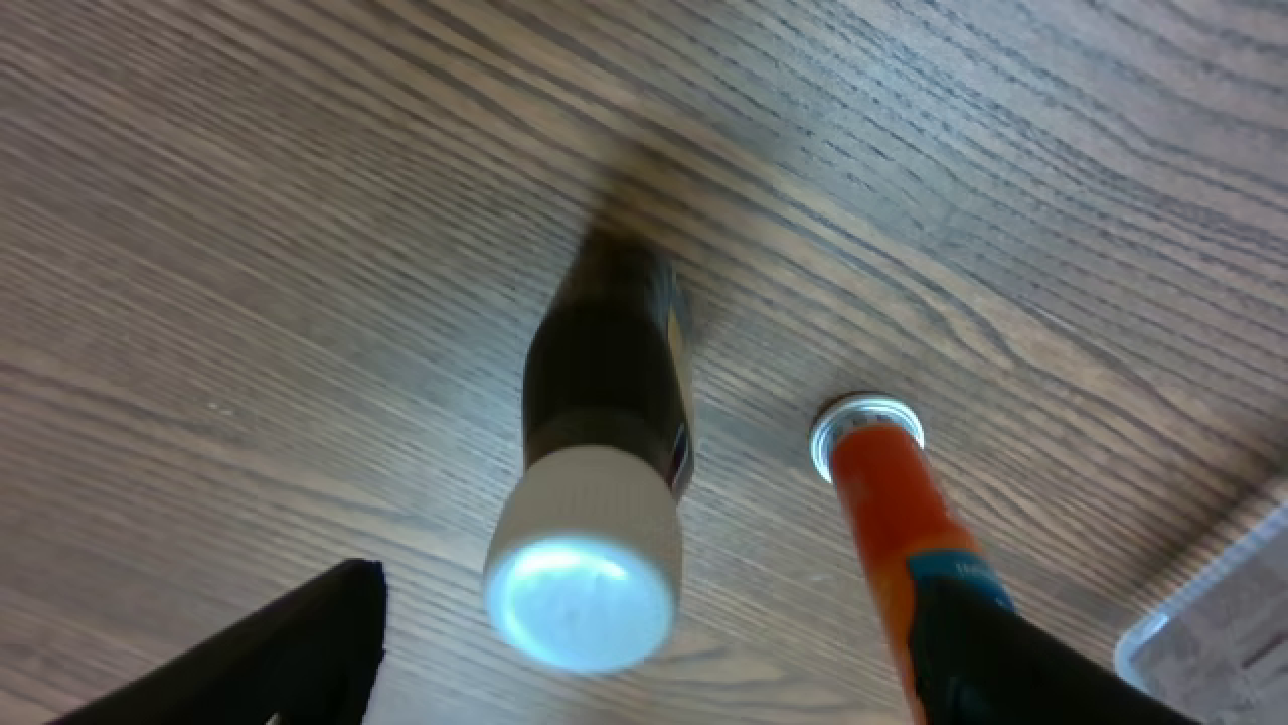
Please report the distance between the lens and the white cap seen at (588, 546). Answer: 0.087 m
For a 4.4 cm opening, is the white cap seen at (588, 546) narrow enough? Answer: yes
